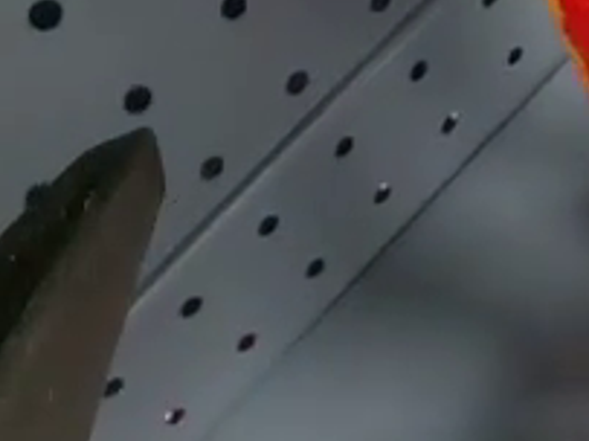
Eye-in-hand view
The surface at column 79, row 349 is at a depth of 10.5cm.
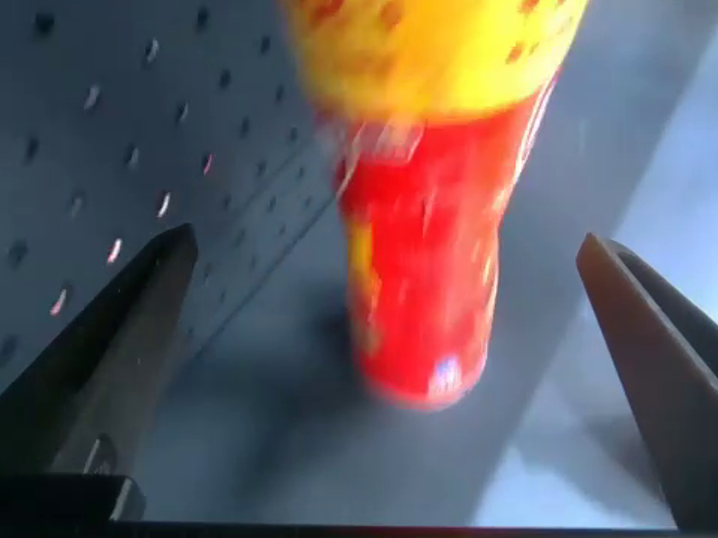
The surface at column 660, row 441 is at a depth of 9.0cm.
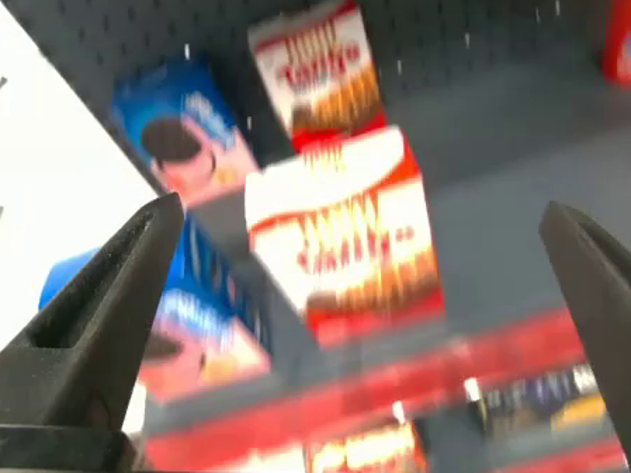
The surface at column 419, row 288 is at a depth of 31.7cm.
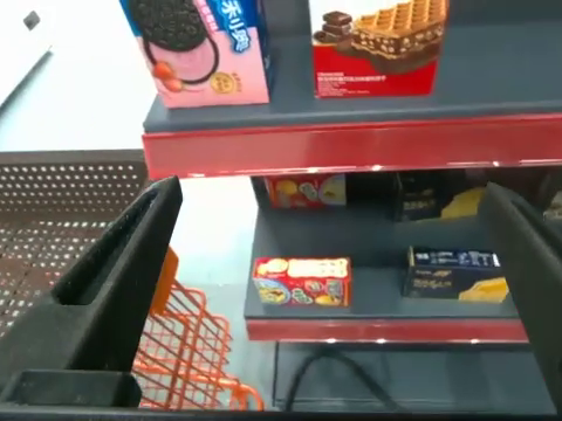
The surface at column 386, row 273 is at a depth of 72.3cm.
